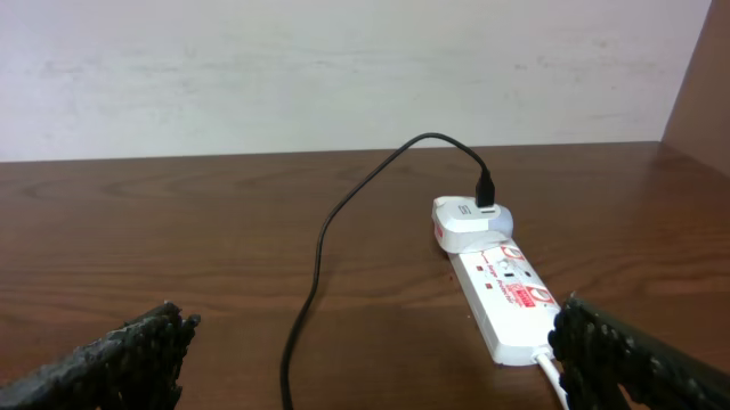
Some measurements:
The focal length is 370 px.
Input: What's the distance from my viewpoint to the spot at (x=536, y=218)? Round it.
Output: That's 44 cm.
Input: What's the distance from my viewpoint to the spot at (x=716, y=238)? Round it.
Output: That's 40 cm.
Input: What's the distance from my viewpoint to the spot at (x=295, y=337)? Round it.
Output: That's 30 cm.
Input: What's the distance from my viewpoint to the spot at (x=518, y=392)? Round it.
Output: That's 25 cm.
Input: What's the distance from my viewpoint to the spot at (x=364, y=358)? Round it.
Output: That's 28 cm.
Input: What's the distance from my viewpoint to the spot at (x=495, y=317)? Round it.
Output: That's 28 cm.
